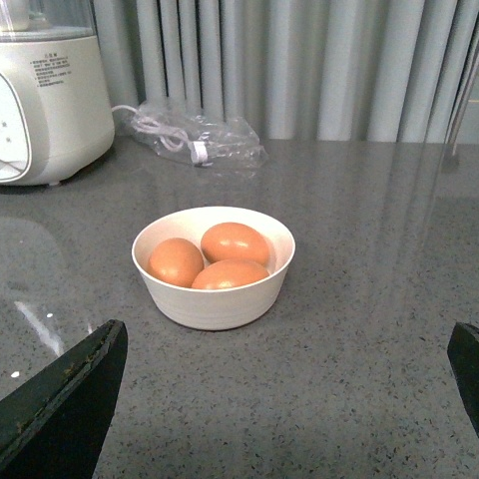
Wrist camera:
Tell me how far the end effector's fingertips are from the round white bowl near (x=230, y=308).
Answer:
16.1 centimetres
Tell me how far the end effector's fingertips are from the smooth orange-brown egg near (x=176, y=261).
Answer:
19.2 centimetres
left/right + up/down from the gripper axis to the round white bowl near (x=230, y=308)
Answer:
left by 2.1 centimetres and down by 9.6 centimetres
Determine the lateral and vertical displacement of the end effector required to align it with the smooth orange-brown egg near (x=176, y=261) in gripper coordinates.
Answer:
left by 6.0 centimetres and down by 8.2 centimetres
